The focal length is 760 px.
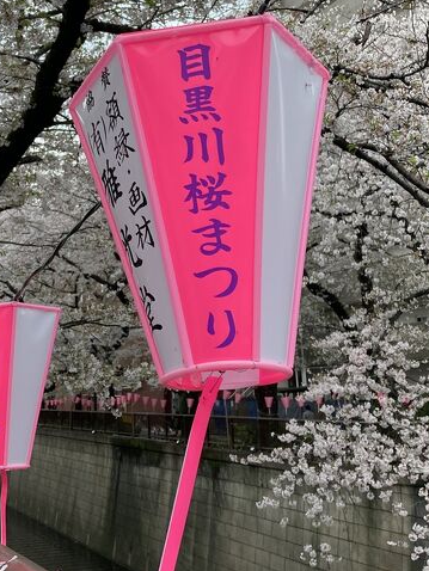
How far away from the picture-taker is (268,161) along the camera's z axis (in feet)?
6.66

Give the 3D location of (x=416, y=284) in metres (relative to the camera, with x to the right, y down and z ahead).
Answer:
(3.82, -0.04, 15.01)

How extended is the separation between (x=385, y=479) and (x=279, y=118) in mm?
9569

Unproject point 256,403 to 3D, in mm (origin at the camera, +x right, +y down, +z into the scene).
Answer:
(1028, 2942, 19940)

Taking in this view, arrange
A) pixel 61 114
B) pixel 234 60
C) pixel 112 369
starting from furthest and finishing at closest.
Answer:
pixel 112 369, pixel 61 114, pixel 234 60

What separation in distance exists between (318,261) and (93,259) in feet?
15.1

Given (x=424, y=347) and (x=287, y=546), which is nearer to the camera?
(x=287, y=546)

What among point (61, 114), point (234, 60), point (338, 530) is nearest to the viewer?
point (234, 60)

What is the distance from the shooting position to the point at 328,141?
310 inches

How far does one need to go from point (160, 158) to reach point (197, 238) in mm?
246

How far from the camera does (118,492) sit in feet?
67.0

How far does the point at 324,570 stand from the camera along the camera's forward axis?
12605 millimetres

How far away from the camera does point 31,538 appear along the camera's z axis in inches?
941

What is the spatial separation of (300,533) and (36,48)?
29.5 ft

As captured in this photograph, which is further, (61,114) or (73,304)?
(73,304)

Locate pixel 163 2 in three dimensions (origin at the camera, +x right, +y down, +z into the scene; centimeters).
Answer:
(-52, -291, 760)

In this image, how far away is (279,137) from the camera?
205cm

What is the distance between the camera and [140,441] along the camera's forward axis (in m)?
19.4

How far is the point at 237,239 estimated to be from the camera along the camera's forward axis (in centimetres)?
202

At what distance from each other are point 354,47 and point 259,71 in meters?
6.05

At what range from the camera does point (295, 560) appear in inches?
525

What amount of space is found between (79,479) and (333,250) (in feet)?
42.1
